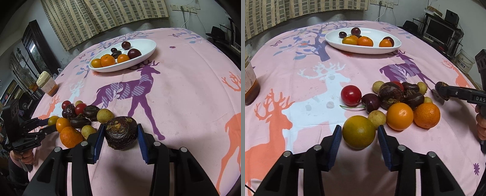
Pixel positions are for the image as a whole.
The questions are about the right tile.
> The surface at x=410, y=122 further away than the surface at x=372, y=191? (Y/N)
Y
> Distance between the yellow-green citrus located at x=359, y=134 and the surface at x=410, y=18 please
Around 67.2 inches.
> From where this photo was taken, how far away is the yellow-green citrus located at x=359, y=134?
About 3.9 inches.
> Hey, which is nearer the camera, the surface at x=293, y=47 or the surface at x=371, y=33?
It's the surface at x=293, y=47.
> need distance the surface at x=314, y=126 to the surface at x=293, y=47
That's roughly 13.1 inches.
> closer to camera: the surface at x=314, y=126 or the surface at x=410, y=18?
The surface at x=314, y=126 is nearer.
